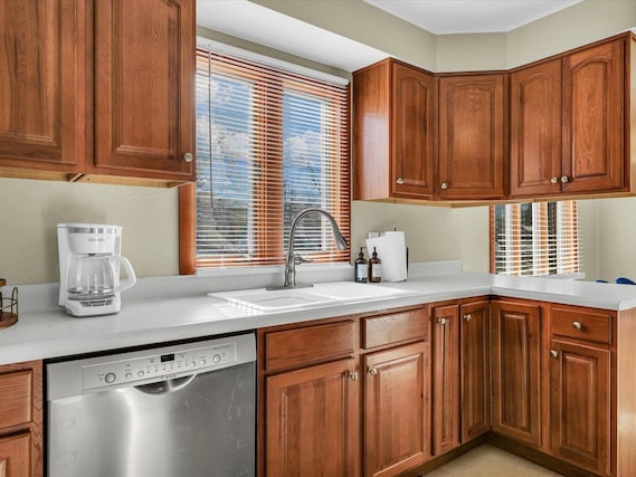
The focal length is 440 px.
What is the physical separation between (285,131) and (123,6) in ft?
3.35

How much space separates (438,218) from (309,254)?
3.65ft

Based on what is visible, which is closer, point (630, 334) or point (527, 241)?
point (630, 334)

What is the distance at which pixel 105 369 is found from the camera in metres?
1.24

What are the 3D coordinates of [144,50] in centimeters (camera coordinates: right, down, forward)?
(-63, -69, 163)

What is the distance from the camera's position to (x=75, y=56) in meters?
1.49

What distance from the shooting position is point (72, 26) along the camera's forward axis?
148cm

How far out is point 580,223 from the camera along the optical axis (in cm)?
516

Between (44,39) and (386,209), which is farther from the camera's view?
(386,209)

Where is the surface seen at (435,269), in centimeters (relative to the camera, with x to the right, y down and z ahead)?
(82, 22, 306)

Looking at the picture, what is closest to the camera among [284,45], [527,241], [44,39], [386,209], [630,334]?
[44,39]

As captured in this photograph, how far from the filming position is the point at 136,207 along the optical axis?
192 centimetres

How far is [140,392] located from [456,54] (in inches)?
100

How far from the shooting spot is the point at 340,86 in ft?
8.77

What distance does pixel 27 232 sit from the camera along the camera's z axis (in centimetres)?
167

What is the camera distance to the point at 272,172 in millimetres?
2378

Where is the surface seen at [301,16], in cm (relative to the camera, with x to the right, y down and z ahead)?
(-8, -105, 208)

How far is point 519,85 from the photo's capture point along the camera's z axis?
2664mm

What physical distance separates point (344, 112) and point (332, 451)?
6.18 feet

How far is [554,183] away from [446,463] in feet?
5.47

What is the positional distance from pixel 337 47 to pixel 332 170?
679mm

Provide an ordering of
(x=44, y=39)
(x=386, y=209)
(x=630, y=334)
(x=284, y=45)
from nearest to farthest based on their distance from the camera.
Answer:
(x=44, y=39) < (x=630, y=334) < (x=284, y=45) < (x=386, y=209)
